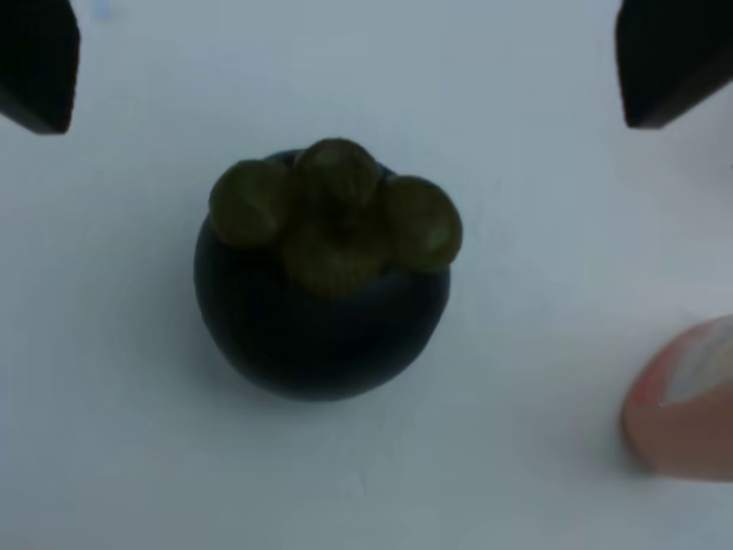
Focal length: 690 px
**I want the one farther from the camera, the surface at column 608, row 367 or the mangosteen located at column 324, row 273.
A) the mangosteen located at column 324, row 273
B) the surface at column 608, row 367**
B)

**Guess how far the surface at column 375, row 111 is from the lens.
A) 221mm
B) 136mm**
A)

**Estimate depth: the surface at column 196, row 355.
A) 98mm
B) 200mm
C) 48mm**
B)

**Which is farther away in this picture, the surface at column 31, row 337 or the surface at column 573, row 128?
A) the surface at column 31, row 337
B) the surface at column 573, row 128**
B)

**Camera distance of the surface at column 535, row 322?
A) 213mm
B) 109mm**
A)

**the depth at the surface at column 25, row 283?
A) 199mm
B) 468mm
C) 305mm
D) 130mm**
A)

